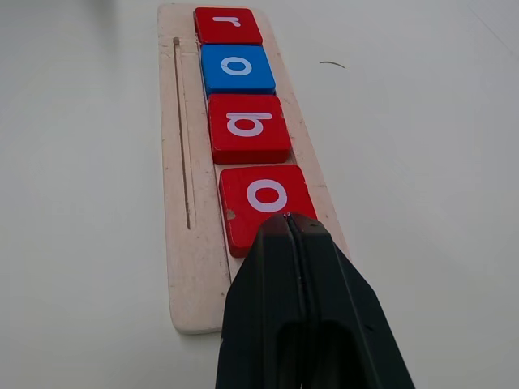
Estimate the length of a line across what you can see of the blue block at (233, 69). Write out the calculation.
Physical span: about 2.9 cm
Edges: (202, 70), (269, 68)
Span in pixels = sqrt((269 - 202)^2 + (70 - 68)^2) = 67 px
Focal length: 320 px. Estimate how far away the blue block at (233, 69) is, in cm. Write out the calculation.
Depth = focal length * physical span / span in pixels = 320 * 2.9 / 67 = 13.9 cm
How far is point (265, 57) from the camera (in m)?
0.14
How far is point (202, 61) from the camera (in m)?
0.14
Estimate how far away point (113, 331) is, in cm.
8.8
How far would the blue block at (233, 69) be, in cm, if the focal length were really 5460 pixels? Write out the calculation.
Depth = focal length * physical span / span in pixels = 5460 * 2.9 / 67 = 236.3 cm
